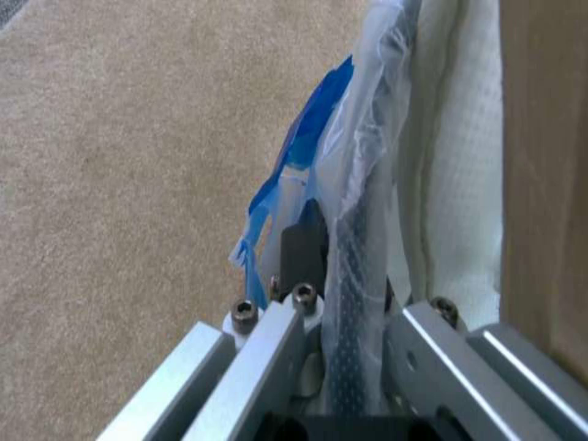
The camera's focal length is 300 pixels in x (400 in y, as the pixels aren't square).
nearest to cam (pixel (255, 165)|pixel (108, 361)): pixel (108, 361)
pixel (200, 315) z-depth: 14 inches
shallower of pixel (212, 91) and pixel (312, 48): pixel (212, 91)
pixel (138, 149) camera range: 15 inches
lens-to-pixel (179, 72) distance: 17 inches
